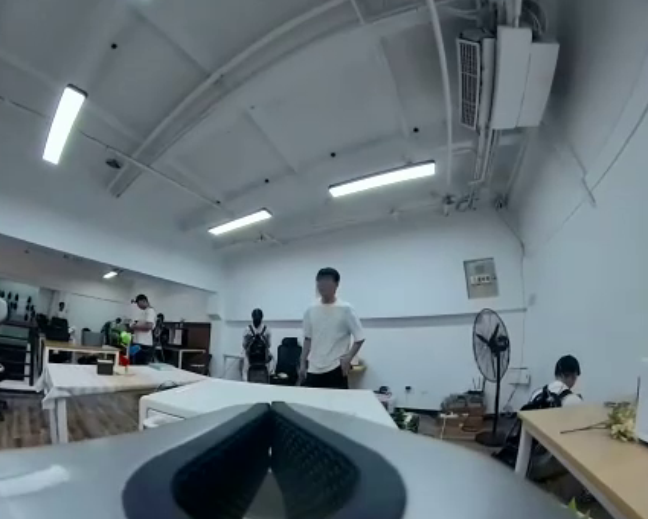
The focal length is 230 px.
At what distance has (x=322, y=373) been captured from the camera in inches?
72.45

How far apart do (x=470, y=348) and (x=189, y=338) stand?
6.049m

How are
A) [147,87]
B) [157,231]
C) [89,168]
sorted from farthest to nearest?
[157,231]
[89,168]
[147,87]

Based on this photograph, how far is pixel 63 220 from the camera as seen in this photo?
2076mm

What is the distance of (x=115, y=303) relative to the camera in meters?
5.483

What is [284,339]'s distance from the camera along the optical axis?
4.213 meters

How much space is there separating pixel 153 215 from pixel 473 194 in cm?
551.8

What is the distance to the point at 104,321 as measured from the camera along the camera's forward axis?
5.022 m

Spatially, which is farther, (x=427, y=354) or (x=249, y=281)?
(x=249, y=281)

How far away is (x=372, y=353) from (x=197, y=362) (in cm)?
402.8

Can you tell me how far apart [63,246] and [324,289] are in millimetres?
3833

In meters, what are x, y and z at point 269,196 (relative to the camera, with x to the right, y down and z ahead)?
(-0.904, -1.100, 3.816)

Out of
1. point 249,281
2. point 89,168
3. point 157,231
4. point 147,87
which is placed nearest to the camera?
point 147,87

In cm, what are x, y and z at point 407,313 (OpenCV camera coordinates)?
(136.3, 83.5, 363.6)

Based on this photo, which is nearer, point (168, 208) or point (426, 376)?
point (426, 376)

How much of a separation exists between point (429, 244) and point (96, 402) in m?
5.703

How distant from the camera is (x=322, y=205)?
13.483ft

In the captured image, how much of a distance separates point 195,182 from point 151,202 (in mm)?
1144

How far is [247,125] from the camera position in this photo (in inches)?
99.53

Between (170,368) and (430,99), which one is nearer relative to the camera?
(170,368)

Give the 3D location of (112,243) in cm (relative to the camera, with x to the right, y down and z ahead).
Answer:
(-348.6, -38.3, 282.6)

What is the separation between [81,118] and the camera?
165.4 centimetres

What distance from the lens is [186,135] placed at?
2.302 m
